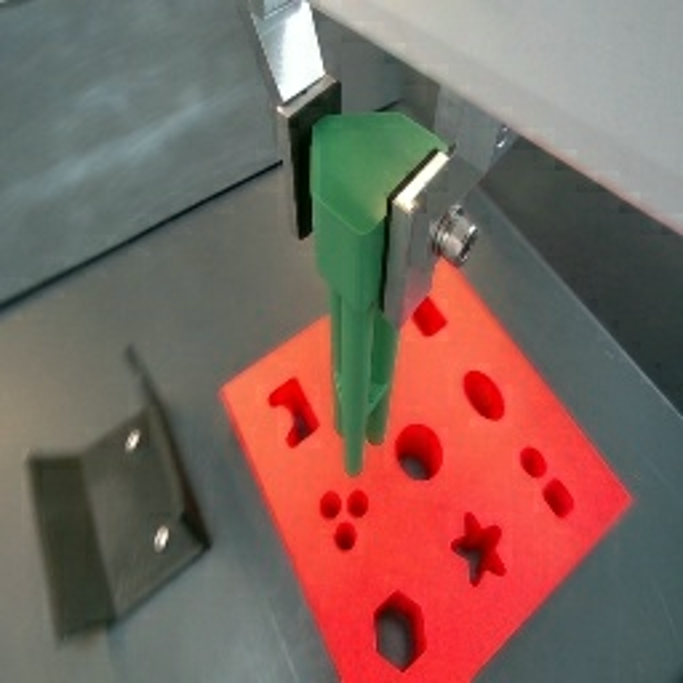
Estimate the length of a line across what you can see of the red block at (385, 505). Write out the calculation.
Real size ≈ 22.8 cm
Endpoints: (296, 568), (550, 390)
Size in pixels = √((550 − 296)² + (568 − 390)²) = 310 px
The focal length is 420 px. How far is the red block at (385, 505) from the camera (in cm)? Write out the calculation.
Depth = focal length × real size / size in pixels = 420 × 22.8 / 310 = 30.9 cm
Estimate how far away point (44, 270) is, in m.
0.45
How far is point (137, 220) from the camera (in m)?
0.48
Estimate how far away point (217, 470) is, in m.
0.37
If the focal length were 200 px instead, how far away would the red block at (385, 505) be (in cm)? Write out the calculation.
Depth = focal length × real size / size in pixels = 200 × 22.8 / 310 = 14.7 cm
